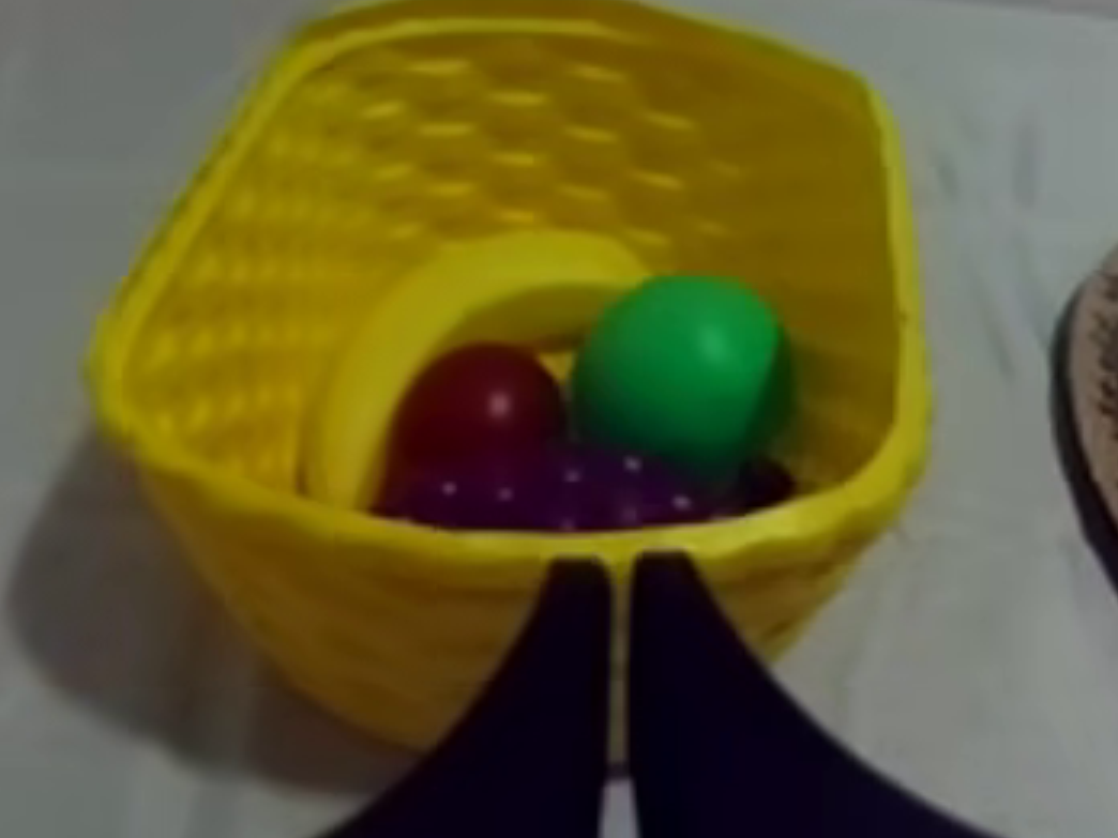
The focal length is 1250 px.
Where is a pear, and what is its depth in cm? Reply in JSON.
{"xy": [679, 374], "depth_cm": 33.0}
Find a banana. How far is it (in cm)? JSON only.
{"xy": [441, 319], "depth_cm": 38.0}
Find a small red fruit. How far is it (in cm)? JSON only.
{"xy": [473, 415], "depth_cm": 32.9}
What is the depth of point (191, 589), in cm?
32.1
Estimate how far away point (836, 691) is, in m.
0.311
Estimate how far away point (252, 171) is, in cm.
32.2
